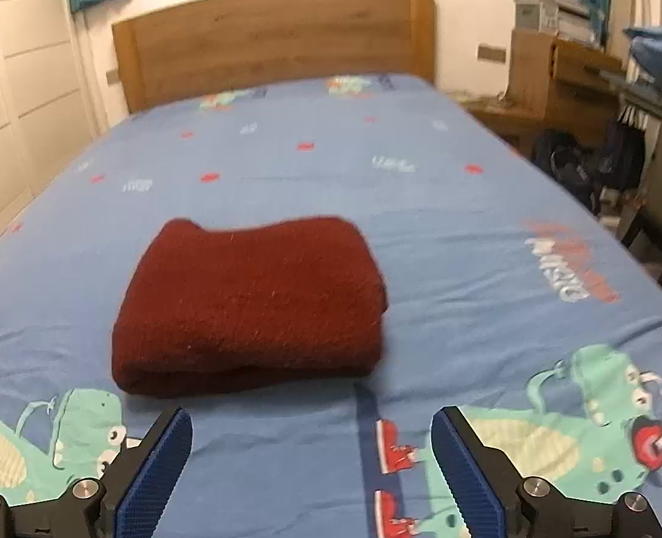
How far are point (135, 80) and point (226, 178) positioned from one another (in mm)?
1395

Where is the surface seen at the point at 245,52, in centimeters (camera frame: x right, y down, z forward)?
(-39.6, -105.8, 156.6)

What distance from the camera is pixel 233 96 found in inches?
59.90

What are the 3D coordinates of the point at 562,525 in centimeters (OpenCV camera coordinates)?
(4.9, 5.0, 5.2)

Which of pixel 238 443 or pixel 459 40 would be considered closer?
pixel 238 443

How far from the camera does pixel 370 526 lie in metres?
0.23

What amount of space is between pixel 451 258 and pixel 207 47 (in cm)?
167.6

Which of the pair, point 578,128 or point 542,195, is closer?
point 542,195

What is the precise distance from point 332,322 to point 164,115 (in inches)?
56.42

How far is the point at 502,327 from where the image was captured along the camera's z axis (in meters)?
0.38

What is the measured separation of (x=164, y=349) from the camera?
29.3 centimetres

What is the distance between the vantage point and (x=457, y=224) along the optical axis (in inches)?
21.97

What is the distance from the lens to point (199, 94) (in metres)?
1.67

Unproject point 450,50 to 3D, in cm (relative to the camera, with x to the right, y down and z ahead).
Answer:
(61.6, -113.3, 162.3)

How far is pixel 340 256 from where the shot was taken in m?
0.38

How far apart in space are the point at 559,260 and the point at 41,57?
203.2 centimetres

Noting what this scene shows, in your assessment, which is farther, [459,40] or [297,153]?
[459,40]

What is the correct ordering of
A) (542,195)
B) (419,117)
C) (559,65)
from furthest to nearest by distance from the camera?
(559,65) > (419,117) > (542,195)

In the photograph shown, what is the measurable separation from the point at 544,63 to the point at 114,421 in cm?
191.7

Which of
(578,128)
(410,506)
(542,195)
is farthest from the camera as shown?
(578,128)

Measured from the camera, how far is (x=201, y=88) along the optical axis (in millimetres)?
1652

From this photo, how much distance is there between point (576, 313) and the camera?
0.39 metres

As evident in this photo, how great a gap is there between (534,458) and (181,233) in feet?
1.46
